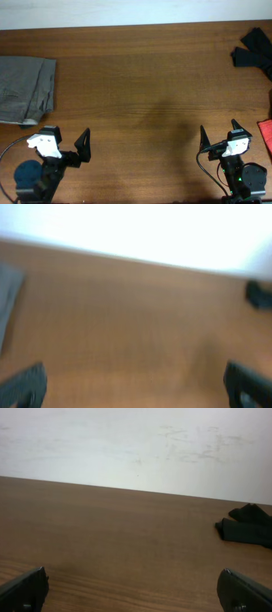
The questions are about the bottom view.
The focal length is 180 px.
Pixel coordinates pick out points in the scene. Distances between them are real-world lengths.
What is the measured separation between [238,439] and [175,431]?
7.10 inches

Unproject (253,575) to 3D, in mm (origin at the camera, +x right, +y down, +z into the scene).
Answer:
(210, 117, 329)

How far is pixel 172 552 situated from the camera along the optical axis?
369 millimetres

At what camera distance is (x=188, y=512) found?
0.520 m

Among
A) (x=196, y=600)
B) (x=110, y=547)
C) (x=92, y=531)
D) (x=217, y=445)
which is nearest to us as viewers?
(x=196, y=600)

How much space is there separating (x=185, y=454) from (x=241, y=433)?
16.1 cm

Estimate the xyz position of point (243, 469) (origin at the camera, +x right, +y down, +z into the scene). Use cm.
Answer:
(33.0, -12.6, 56.4)

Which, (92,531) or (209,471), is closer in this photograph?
(92,531)

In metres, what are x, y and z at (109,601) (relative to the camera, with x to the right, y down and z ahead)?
(-0.039, 0.134, 0.268)

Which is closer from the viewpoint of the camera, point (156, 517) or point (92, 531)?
point (92, 531)

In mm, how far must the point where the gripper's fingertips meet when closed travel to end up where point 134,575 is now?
230

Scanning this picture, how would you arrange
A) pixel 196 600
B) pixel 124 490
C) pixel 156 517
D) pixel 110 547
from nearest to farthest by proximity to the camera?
pixel 196 600
pixel 110 547
pixel 156 517
pixel 124 490

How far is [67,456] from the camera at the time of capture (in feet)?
2.020

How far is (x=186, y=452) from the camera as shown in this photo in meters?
0.564

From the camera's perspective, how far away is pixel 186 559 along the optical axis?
0.354 m

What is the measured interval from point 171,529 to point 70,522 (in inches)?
9.53

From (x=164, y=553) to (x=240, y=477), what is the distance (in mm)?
392

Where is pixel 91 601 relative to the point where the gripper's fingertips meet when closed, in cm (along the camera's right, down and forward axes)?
(-6.3, 9.9, 17.0)

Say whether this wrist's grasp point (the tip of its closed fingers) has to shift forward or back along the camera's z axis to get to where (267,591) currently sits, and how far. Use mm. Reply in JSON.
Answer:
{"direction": "back", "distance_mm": 27}

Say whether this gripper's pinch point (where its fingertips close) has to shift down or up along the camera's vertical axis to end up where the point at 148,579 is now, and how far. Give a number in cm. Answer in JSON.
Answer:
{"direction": "down", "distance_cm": 8.2}

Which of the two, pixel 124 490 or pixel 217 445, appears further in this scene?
pixel 124 490

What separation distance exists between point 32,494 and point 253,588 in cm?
61.5

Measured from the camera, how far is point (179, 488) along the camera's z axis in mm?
619

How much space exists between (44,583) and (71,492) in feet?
1.760

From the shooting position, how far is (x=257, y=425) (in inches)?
19.90

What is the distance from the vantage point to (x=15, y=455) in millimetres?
638

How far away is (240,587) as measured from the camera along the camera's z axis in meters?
0.077
